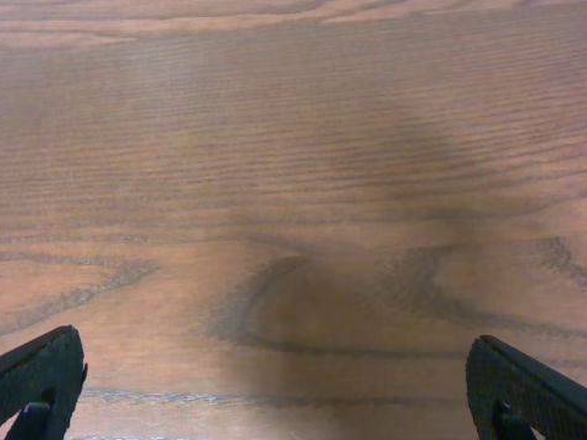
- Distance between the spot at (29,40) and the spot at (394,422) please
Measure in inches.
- The spot at (29,40) and the spot at (394,422) sit about 13.7 inches from each other.
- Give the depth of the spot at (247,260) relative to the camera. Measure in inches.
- The camera sees the spot at (247,260) at a depth of 8.2 inches.
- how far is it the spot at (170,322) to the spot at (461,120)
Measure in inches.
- From the spot at (170,322) to the spot at (461,120) it is 8.0 inches.
